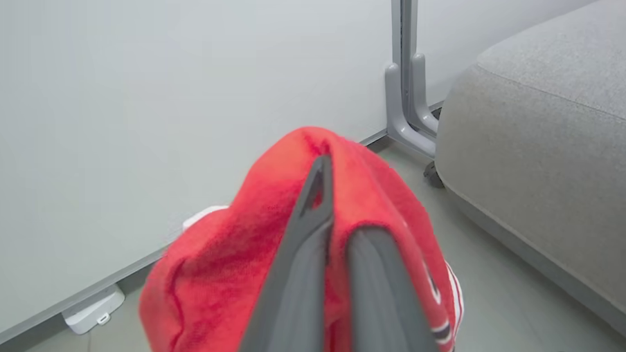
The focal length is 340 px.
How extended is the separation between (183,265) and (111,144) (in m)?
0.491

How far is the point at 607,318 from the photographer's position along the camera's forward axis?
42.2 cm

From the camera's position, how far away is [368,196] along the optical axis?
3.15 inches

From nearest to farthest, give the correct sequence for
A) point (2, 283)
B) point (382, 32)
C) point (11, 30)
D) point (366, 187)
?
point (366, 187) < point (11, 30) < point (2, 283) < point (382, 32)

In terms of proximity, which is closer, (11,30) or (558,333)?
(11,30)

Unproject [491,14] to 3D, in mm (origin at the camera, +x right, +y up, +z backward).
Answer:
(469, 426, -809)

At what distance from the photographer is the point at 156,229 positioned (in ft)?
2.097

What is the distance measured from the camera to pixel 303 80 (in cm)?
63.4

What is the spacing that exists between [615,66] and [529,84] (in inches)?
3.75

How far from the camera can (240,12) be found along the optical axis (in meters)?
0.513

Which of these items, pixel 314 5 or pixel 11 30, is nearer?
pixel 11 30

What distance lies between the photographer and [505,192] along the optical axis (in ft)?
1.554

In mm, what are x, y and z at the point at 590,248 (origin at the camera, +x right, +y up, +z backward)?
(338, -91, -385)

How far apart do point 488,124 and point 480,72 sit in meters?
0.083

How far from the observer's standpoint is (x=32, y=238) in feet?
1.763

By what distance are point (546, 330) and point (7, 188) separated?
799mm

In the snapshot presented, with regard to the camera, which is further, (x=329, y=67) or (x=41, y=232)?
(x=329, y=67)

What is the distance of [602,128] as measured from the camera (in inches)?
13.10

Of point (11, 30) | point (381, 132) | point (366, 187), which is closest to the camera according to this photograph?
point (366, 187)

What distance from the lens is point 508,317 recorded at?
1.715 ft

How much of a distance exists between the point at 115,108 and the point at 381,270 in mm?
541

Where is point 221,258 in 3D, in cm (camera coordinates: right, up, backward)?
(-2.9, -2.6, -11.4)

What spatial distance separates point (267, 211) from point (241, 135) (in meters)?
0.539
